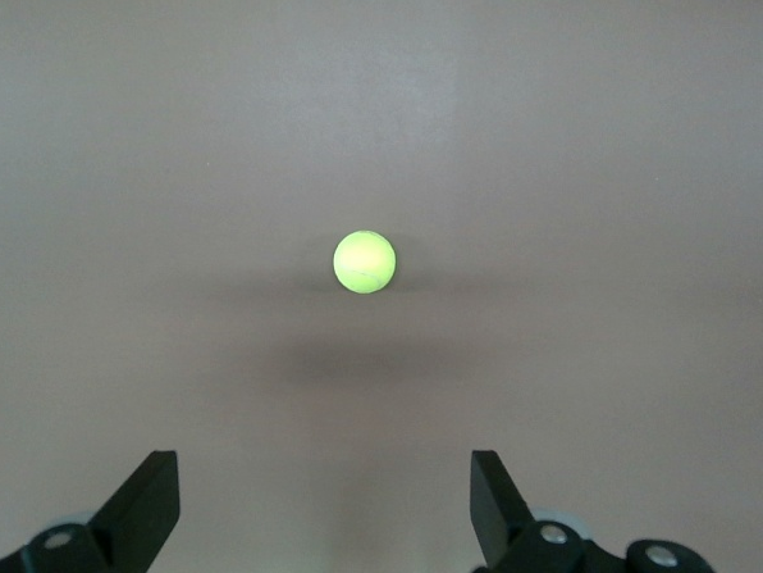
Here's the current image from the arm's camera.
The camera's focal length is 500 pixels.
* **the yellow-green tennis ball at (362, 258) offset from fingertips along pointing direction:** 14 in
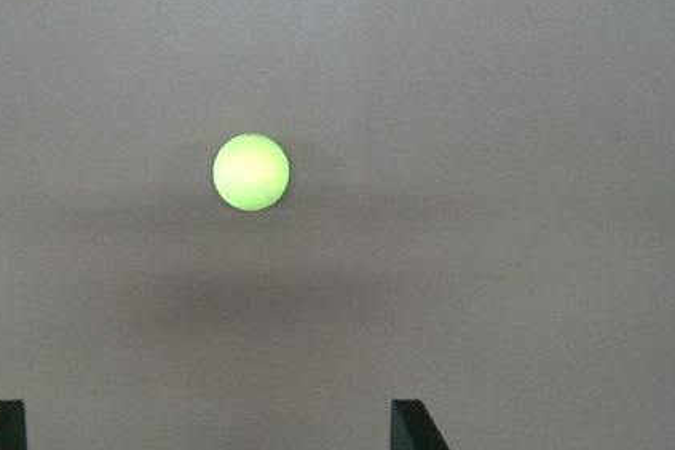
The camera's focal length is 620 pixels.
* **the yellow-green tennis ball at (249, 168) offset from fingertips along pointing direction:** 14 in
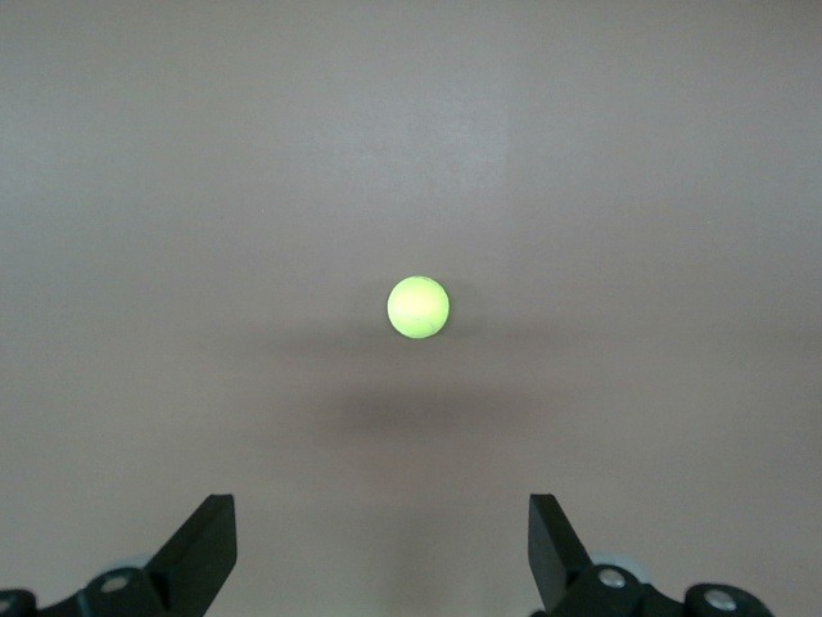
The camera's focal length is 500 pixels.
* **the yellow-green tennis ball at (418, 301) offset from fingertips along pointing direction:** 14 in
